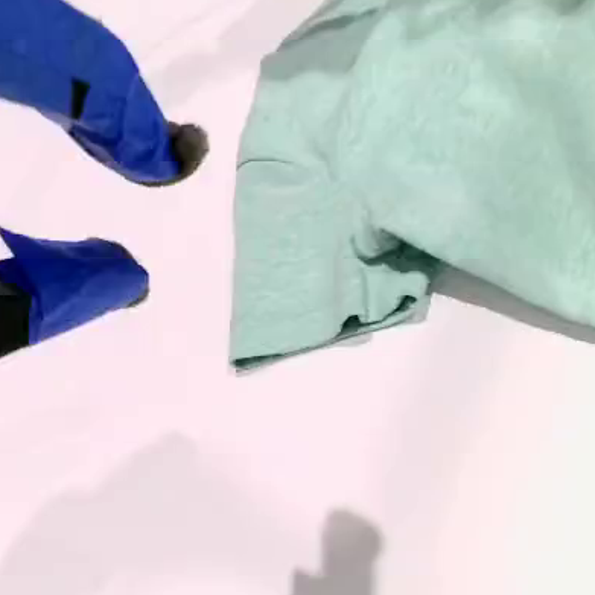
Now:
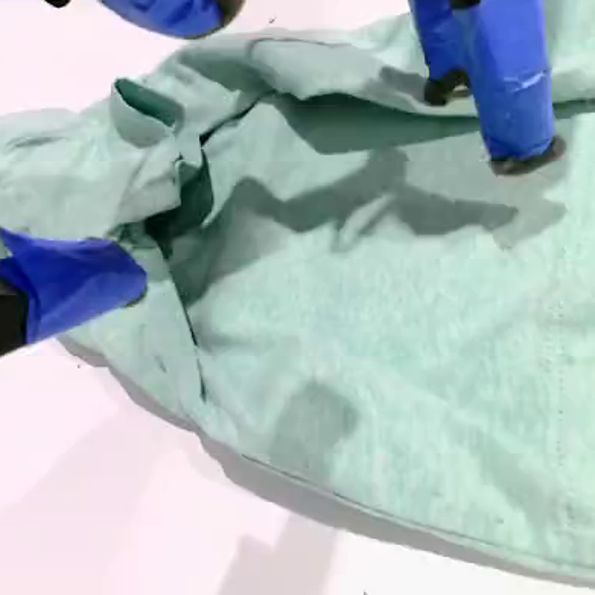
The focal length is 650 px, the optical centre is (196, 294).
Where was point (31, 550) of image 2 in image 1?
[325, 492]
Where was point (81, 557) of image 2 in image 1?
[394, 510]
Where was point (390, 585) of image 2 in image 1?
out of view
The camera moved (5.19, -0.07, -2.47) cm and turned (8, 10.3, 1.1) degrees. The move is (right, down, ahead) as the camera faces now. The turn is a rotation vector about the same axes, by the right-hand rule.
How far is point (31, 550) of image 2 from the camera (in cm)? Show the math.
Match in image 1: (325, 492)
Lens distortion: too large to triangulate
Depth by eye: about 19.1 cm
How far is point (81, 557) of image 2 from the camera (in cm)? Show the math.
Match in image 1: (394, 510)
Lens distortion: too large to triangulate
Depth by eye: about 18.1 cm
